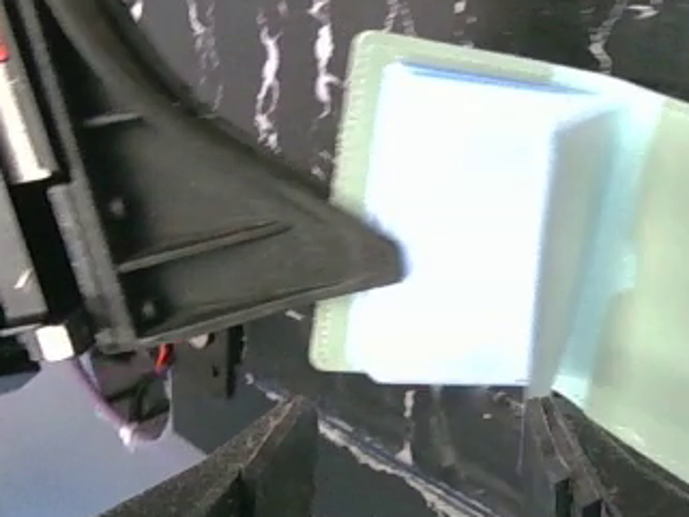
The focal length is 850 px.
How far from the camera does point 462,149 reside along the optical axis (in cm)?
23.9

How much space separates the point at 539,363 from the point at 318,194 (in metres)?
0.087

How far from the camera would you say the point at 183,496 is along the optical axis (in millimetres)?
97

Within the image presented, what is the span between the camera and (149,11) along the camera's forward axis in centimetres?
43.1

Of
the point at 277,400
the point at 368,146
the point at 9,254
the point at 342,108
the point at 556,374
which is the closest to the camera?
the point at 9,254

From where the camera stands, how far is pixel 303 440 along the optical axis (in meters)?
0.141

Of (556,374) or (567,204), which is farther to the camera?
(556,374)

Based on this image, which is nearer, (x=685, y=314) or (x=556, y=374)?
(x=685, y=314)

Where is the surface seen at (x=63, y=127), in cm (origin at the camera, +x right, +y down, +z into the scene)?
(-7.0, -3.2, 22.6)

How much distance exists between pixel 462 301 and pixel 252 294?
62 millimetres

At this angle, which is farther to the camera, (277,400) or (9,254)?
(277,400)

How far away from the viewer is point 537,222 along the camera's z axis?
23.8 centimetres

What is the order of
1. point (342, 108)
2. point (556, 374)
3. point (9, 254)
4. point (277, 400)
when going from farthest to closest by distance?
point (277, 400)
point (342, 108)
point (556, 374)
point (9, 254)

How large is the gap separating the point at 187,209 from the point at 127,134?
0.025m

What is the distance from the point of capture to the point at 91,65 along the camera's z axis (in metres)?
0.231

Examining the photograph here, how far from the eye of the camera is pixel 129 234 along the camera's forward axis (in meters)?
0.242

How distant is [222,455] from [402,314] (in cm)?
14.9

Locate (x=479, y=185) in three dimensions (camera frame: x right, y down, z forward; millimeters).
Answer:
(39, -21, 241)

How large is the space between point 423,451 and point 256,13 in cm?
19.9

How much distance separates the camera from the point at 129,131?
0.236 meters

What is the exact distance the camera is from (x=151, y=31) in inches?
17.08

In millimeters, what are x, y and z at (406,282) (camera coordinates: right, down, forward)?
(19, 7, 255)

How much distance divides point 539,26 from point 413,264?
91 millimetres
